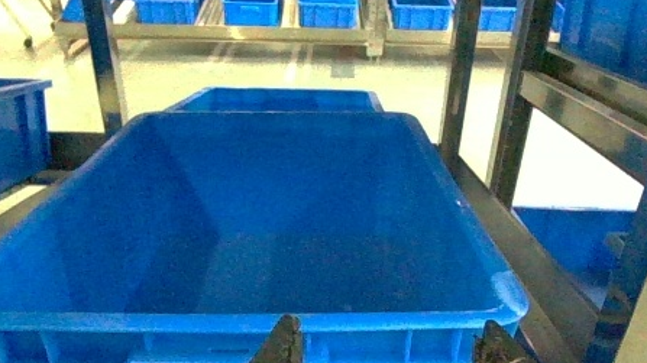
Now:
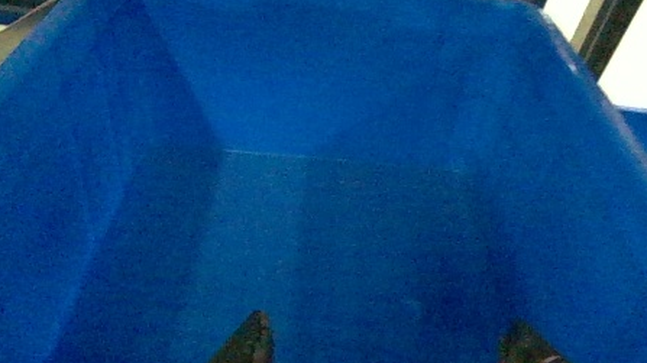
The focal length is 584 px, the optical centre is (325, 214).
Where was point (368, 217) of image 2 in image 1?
[319, 265]
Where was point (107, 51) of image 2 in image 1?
[140, 164]
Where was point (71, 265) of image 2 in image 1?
[118, 290]
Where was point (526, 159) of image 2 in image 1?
[408, 204]
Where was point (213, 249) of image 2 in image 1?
[211, 288]
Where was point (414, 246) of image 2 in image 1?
[351, 278]
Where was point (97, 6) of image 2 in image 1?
[134, 137]
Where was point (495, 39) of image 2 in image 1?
[389, 138]
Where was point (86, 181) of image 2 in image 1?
[127, 239]
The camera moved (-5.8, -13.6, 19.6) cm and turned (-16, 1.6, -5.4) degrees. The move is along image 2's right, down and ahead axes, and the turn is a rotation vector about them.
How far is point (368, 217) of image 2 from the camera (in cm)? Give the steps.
Match in image 1: (319, 265)
Lens distortion: small
Corrected for the turn = (319, 265) rotated by (16, -1.6, 5.4) degrees = (305, 99)
Disparity in y = 99 - 217 = -118 px
Pixels from centre = 99 - 214 = -115 px
Depth = (focal length · move down - pixels from centre · move ahead) / disparity = (584 · (-13.6) - (-115) · 19.6) / (-118) = (-7942.4 - (-2254)) / (-118) = -5688.4 / (-118) = 48.2 cm
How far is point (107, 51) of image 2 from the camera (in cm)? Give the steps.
Match in image 1: (140, 164)
Lens distortion: small
Corrected for the turn = (140, 164) rotated by (16, -1.6, 5.4) degrees = (122, -30)
Disparity in y = -30 - 51 = -81 px
Pixels from centre = -30 - 214 = -244 px
Depth = (focal length · move down - pixels from centre · move ahead) / disparity = (584 · (-13.6) - (-244) · 19.6) / (-81) = (-7942.4 - (-4782.4)) / (-81) = -3160 / (-81) = 39.0 cm
